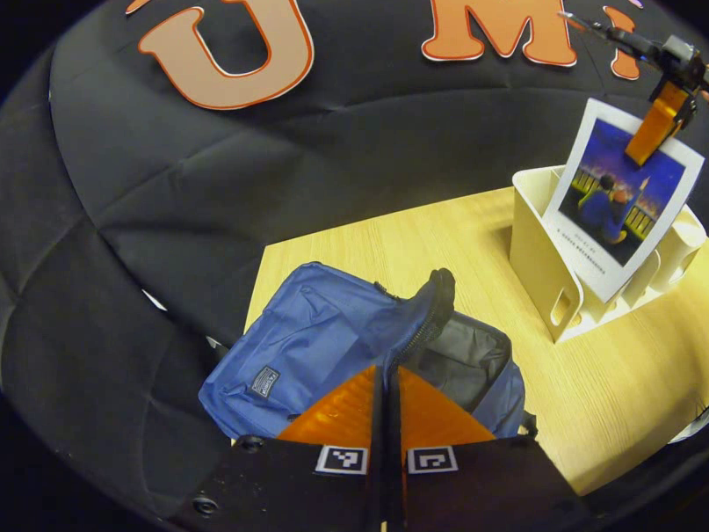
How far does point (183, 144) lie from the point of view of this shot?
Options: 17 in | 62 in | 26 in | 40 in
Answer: 17 in
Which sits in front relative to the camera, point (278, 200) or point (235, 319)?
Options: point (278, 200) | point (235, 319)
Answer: point (278, 200)
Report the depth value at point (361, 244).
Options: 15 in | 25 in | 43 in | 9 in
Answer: 25 in
